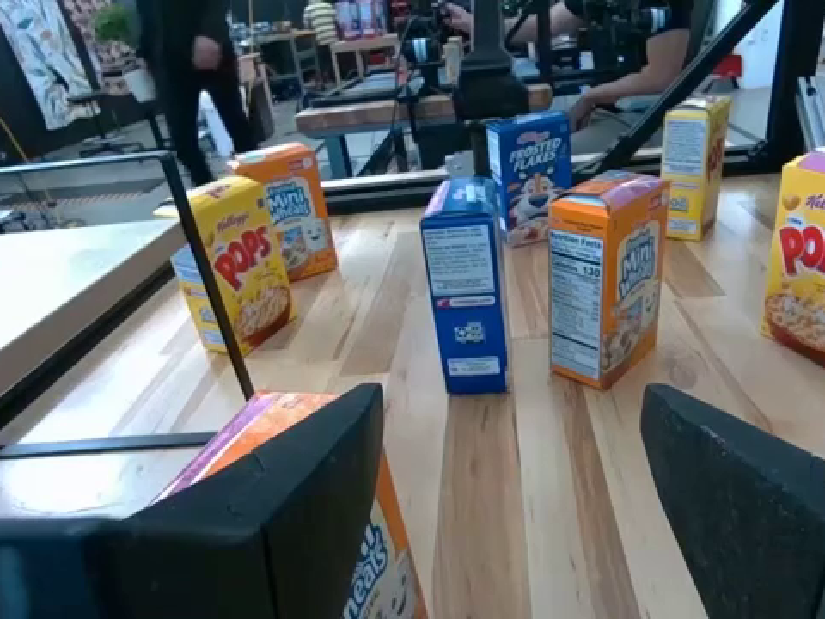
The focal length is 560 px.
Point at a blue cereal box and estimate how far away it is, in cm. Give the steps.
Pixel: (528, 138)
Endpoints: (526, 115), (537, 242)
Span in pixels = √((537 - 526)² + (242 - 115)²) = 127 px
Actual span ≈ 12.8 cm
Distance from the camera = focal length × actual span / span in pixels = 560 × 12.8 / 127 = 56.4 cm
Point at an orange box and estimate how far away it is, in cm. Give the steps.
Pixel: (281, 165)
Endpoints: (269, 148), (306, 275)
Span in pixels = √((306 - 269)² + (275 - 148)²) = 132 px
Actual span ≈ 12.8 cm
Distance from the camera = focal length × actual span / span in pixels = 560 × 12.8 / 132 = 54.3 cm
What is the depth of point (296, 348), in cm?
45.2
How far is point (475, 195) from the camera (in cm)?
33.3
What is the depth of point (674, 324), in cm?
42.2
